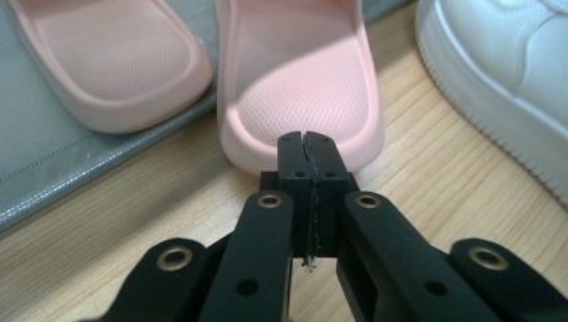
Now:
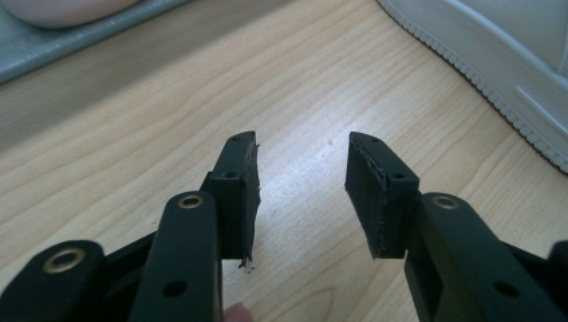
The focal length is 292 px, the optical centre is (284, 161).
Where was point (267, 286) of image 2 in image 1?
out of view
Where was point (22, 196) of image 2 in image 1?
out of view
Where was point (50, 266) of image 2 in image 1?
on the gripper
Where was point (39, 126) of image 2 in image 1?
[104, 247]
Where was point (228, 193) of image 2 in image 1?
on the gripper
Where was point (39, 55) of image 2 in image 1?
[102, 164]
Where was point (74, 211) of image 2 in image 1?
out of view
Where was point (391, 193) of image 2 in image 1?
on the gripper
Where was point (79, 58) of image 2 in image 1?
[139, 163]
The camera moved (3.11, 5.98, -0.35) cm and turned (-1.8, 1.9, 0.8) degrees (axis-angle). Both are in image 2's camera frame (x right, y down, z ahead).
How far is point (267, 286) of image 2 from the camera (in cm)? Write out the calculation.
In image 1: out of view, so can't triangulate
Depth ≈ 12.4 cm
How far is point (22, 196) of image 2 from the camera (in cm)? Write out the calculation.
In image 1: out of view, so can't triangulate
Depth ≈ 13.5 cm
